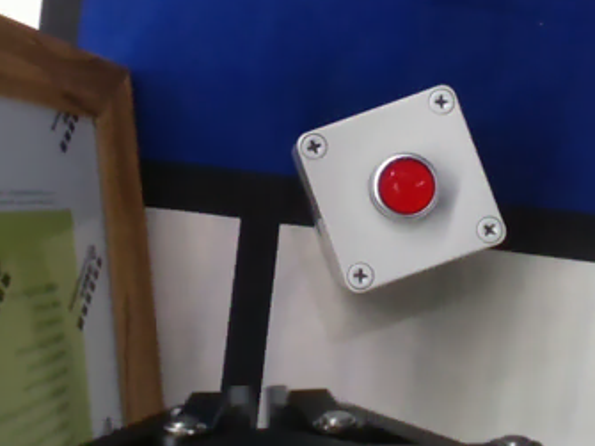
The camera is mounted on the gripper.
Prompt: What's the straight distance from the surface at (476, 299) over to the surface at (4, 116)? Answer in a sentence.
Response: From the surface at (476, 299) to the surface at (4, 116) it is 259 mm.

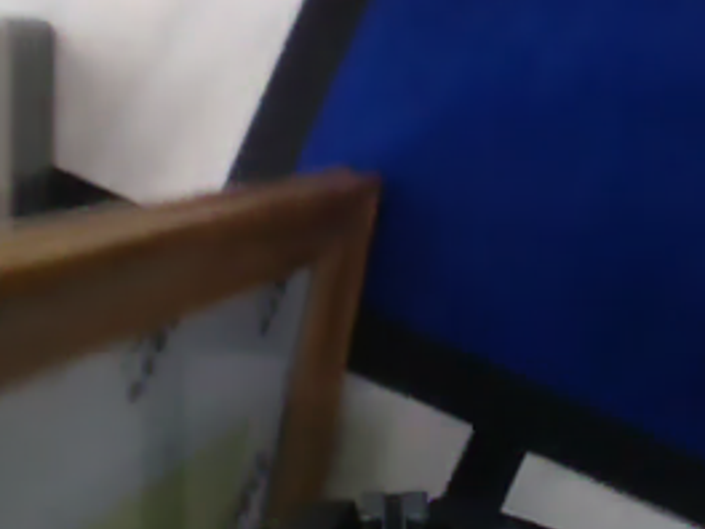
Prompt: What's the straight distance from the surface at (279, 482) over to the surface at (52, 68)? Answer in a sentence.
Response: From the surface at (279, 482) to the surface at (52, 68) it is 165 mm.

